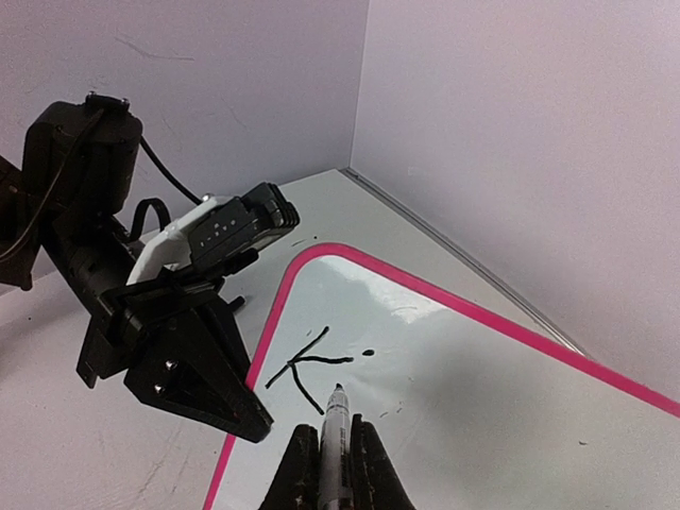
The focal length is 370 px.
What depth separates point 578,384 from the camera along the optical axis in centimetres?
12.6

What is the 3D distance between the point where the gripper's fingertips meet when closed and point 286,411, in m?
0.097

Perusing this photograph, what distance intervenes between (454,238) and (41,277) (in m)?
0.683

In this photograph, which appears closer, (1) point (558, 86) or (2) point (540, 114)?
(1) point (558, 86)

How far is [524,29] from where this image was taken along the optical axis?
363 millimetres

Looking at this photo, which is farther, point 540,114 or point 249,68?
point 249,68

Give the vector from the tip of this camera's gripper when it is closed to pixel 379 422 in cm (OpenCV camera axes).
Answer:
(2.0, 2.8, 6.6)

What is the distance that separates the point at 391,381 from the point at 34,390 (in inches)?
16.78

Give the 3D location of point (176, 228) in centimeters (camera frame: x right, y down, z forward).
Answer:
(-7.8, -1.3, 17.2)

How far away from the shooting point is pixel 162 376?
0.591ft

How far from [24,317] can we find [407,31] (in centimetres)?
73.1

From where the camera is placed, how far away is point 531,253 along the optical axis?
487 mm

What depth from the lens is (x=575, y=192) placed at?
39.9 centimetres

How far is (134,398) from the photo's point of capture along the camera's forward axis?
337 mm

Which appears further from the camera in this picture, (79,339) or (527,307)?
(527,307)

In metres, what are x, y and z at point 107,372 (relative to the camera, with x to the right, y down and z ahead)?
(-0.119, 0.062, 0.161)

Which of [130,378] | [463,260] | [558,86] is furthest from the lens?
[463,260]

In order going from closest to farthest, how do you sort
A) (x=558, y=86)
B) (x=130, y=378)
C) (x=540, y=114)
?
(x=130, y=378), (x=558, y=86), (x=540, y=114)

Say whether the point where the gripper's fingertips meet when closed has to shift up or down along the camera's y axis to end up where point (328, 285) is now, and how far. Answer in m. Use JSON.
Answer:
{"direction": "up", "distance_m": 0.037}

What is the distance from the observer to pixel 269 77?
53.9 cm

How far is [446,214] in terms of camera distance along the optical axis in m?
0.603

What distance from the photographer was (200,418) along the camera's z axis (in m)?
0.186

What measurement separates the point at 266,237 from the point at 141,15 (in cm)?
41.9

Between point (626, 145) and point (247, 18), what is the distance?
535 millimetres

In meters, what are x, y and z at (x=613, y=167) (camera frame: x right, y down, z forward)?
(0.337, -0.106, 0.342)

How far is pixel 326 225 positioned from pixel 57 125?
45.6 cm

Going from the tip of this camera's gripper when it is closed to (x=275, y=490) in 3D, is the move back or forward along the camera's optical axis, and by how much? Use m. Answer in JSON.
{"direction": "back", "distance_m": 0.033}
